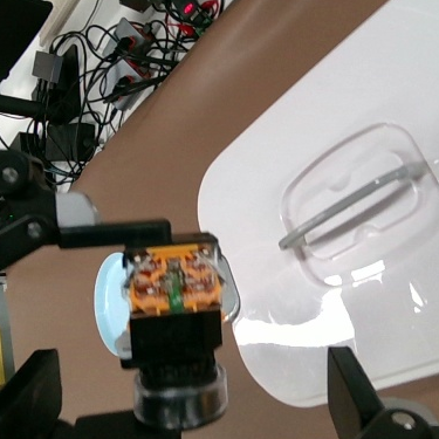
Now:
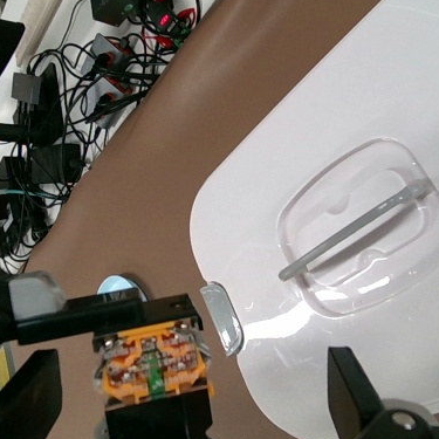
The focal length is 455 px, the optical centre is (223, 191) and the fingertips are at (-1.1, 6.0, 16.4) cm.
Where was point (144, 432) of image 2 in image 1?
[162, 341]
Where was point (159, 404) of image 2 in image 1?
[178, 319]
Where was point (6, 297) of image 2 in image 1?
[52, 207]
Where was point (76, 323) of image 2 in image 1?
[111, 235]
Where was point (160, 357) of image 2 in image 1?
[183, 276]
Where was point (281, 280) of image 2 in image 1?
[280, 249]
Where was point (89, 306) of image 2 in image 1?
[122, 225]
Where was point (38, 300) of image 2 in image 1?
[79, 213]
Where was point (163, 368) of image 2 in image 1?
[184, 286]
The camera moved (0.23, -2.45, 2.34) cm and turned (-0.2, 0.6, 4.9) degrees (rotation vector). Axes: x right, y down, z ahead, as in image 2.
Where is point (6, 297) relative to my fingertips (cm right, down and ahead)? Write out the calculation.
Match in image 1: (52, 207)
Lens distortion: small
With the camera's turn undone = (52, 207) rotated by (0.2, -0.6, -4.9) degrees = (49, 220)
Disparity in y = 220 - 297 = -77 px
Pixels from centre = 220 - 191 = 29 px
Depth = (focal length · move down - pixels from centre · move ahead) / disparity = (455 · (-2.45) - 29 · 2.34) / (-77) = (-1114.75 - 67.86) / (-77) = -1182.61 / (-77) = 15.4 cm
Right of the camera = (x - centre x) · depth / focal length = (6 - 223) · 15.4 / 455 = -7.3 cm
Down from the camera = (y - centre y) · depth / focal length = (297 - 191) · 15.4 / 455 = 3.6 cm
Offset = (right, down, depth) - fingertips = (-7.3, 3.6, 15.4) - (-1.1, 6.0, 16.4) = (-6.2, -2.4, -1.0) cm
If I closed now, would that point be between the fingertips? no
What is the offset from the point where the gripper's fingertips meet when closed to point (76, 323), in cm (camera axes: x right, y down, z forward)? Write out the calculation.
Match in image 1: (111, 235)
Lens distortion: small
With the camera's turn undone = (111, 235) rotated by (0.2, -0.6, -4.9) degrees = (110, 243)
Disparity in y = 243 - 323 = -80 px
Pixels from centre = 243 - 191 = 52 px
Depth = (focal length · move down - pixels from centre · move ahead) / disparity = (455 · (-2.45) - 52 · 2.34) / (-80) = (-1114.75 - 121.68) / (-80) = -1236.43 / (-80) = 15.5 cm
Right of the camera = (x - centre x) · depth / focal length = (76 - 223) · 15.5 / 455 = -5.0 cm
Down from the camera = (y - centre y) · depth / focal length = (323 - 191) · 15.5 / 455 = 4.5 cm
Offset = (right, down, depth) - fingertips = (-5.0, 4.5, 15.5) - (-1.1, 6.0, 16.4) = (-3.9, -1.5, -0.9) cm
If I closed now, would that point be between the fingertips? maybe
